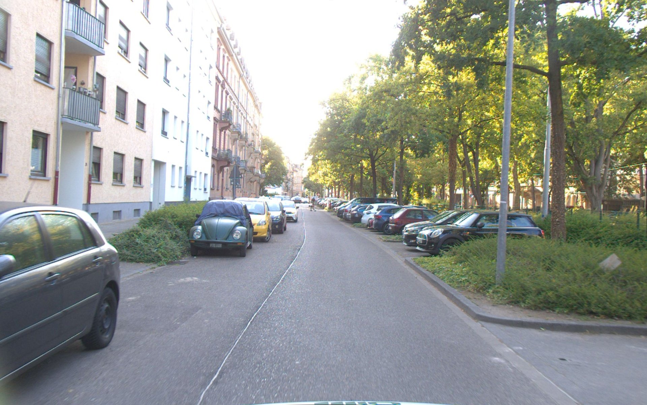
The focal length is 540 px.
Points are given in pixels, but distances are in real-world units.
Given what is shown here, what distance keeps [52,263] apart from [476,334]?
15.1 ft

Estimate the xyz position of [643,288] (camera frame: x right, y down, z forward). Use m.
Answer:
(4.66, 1.25, 8.06)

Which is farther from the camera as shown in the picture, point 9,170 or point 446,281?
point 9,170

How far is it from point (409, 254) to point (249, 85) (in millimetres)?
61775

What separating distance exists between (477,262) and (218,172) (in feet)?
153

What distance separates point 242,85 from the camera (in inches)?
2830

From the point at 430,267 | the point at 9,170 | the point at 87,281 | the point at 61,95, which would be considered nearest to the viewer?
the point at 87,281

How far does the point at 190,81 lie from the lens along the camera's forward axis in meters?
40.4

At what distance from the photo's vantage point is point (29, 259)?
438cm

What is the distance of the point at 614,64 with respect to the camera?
37.2ft

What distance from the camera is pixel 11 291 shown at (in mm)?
3863

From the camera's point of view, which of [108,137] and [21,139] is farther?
[108,137]

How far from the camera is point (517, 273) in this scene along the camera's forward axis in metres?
9.16

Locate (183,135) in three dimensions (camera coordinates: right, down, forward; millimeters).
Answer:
(-9978, -4194, 37356)

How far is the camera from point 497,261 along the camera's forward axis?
1050 centimetres

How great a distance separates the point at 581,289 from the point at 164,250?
378 inches

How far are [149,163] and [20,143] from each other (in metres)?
14.3

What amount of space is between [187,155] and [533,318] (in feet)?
110

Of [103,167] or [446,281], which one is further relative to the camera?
[103,167]

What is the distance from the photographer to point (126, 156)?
25194 millimetres

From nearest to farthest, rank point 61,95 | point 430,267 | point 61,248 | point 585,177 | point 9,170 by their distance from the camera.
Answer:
point 61,248
point 430,267
point 9,170
point 61,95
point 585,177

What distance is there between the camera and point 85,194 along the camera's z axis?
20.2 m

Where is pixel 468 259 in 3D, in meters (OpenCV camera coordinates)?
(2.88, 1.19, 11.26)
